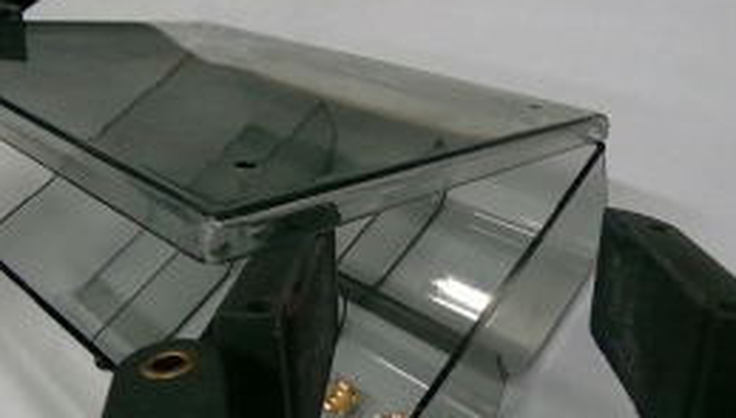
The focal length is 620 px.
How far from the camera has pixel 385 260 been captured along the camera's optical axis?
21.6 centimetres

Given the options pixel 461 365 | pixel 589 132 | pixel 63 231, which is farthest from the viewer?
pixel 63 231

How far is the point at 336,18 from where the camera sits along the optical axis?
34.4 cm

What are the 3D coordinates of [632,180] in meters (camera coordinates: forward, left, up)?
(0.207, -0.091, 0.010)

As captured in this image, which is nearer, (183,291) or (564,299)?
(564,299)

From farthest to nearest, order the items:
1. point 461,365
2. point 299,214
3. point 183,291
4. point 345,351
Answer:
point 183,291 > point 345,351 > point 461,365 > point 299,214

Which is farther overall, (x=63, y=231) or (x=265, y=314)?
(x=63, y=231)

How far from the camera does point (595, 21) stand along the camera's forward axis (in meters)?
0.27

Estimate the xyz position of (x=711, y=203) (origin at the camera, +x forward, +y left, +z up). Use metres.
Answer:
(0.190, -0.111, 0.002)

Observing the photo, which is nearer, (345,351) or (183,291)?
(345,351)

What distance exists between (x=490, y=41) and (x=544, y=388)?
171mm

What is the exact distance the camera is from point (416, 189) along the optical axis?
0.12 m

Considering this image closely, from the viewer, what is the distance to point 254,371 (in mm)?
74

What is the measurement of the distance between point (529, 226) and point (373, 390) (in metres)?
0.08

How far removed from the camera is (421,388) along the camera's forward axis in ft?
0.59

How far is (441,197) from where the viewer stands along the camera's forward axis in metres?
0.23

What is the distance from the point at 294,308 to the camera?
0.08m

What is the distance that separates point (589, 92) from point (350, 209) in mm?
172

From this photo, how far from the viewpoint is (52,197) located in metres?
0.24

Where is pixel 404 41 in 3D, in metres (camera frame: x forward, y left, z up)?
(0.307, -0.019, 0.082)

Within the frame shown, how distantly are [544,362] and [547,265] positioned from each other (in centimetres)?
3.6

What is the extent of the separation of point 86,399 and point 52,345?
1.42 inches
